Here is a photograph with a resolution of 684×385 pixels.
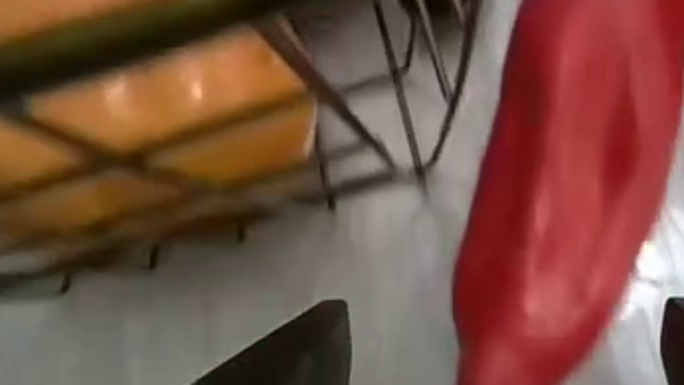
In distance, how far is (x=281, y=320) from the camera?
0.173m

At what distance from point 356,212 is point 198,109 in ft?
0.179

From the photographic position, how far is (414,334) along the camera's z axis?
0.162m

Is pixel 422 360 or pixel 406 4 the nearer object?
pixel 422 360

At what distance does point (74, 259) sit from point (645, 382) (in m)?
0.158

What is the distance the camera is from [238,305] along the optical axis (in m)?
0.177

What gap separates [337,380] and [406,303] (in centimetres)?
7.1

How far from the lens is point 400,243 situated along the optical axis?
16.9 cm

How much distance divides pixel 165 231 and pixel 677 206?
0.449ft

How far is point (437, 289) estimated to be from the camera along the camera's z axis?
0.163m

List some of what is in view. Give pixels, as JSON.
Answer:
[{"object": "red pepper", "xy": [574, 149]}]

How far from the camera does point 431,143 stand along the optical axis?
175 mm

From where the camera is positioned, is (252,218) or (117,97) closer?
(117,97)

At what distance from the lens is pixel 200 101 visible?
5.45 inches

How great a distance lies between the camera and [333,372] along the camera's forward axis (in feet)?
0.308

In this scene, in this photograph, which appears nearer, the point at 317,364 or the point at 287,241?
the point at 317,364

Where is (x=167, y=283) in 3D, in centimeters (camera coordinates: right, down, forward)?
(-4.7, 2.5, 18.5)

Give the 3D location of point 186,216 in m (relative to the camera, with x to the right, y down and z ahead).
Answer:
(-0.040, 0.007, 0.178)
